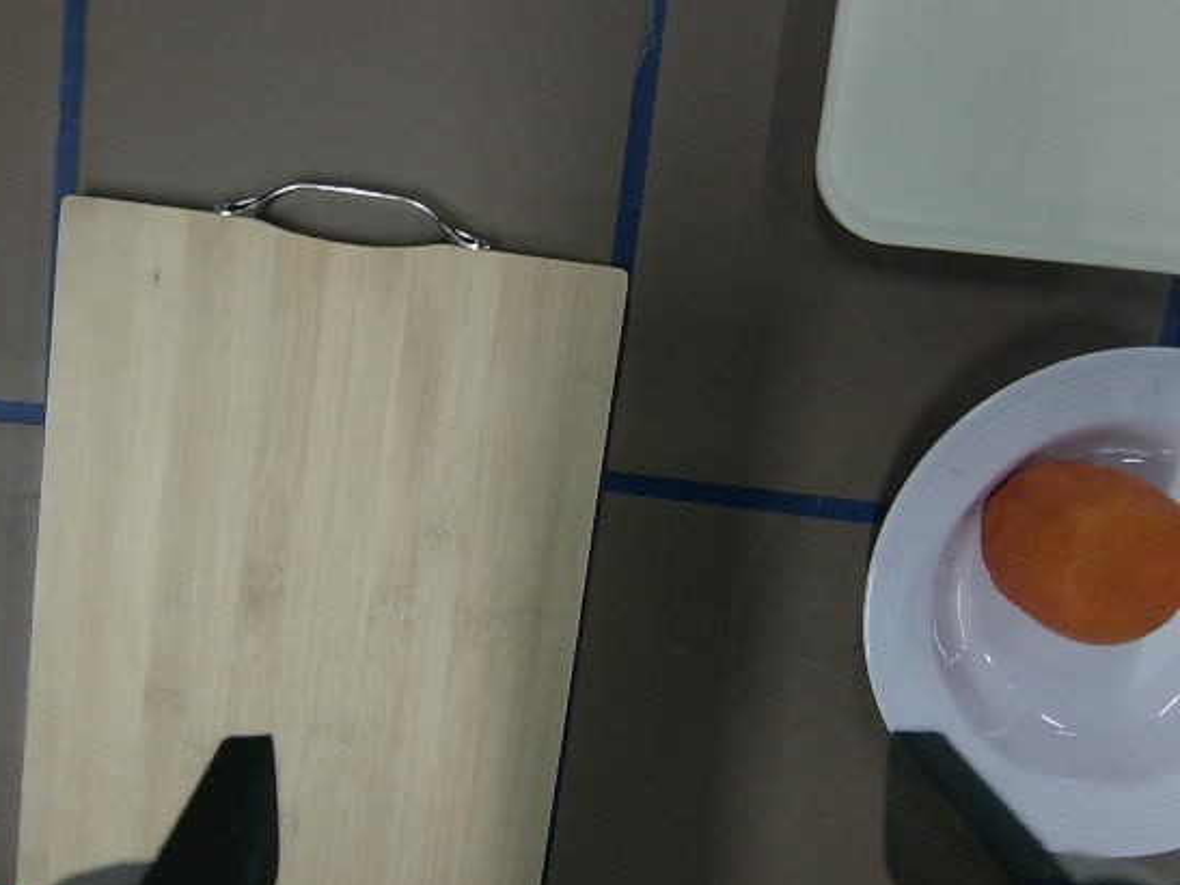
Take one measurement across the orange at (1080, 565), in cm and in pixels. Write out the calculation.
Actual size ≈ 7.0 cm
Edges: (1080, 463), (1080, 640)
Size in the image = 640 − 463 = 177 px
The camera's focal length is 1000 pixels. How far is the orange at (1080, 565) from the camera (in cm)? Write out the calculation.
Depth = focal length × actual size ÷ size in the image = 1000 × 7.0 ÷ 177 = 39.5 cm
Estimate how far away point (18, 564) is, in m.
0.45
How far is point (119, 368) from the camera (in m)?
0.43
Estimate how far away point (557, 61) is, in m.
0.42
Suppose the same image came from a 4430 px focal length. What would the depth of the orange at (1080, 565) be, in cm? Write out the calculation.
Depth = focal length × actual size ÷ size in the image = 4430 × 7.0 ÷ 177 = 175.2 cm
